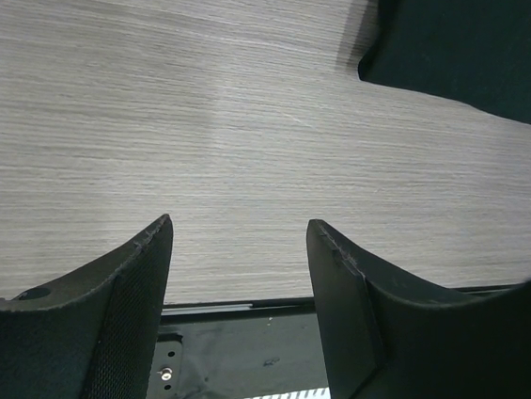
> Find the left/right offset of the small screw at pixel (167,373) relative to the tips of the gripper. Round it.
left 0.07 m
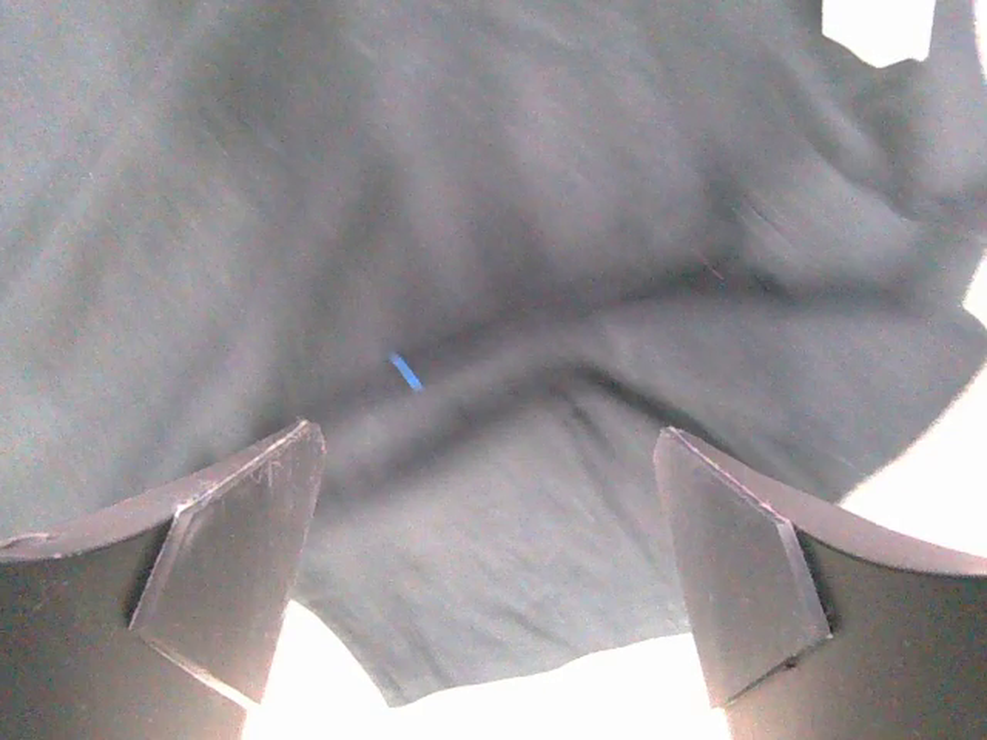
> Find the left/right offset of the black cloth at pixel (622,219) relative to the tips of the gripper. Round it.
right 0.04 m
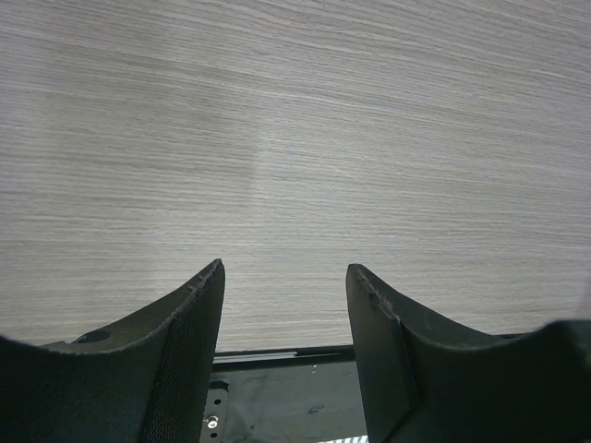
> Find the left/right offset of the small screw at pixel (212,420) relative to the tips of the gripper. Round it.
left 0.07 m
